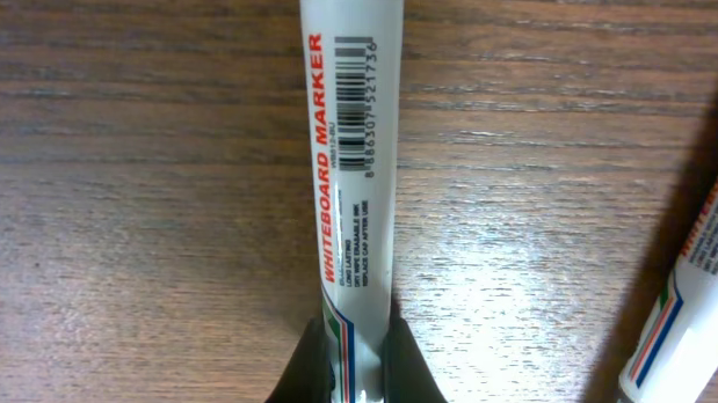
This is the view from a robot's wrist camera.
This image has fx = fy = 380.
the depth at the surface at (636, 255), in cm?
9.1 cm
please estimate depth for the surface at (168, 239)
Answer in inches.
3.4 in
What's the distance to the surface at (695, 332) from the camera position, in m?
0.084 m
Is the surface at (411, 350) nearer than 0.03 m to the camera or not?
no
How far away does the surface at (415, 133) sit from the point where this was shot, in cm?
7.7 cm
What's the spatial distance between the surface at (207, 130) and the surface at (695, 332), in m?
0.115 m
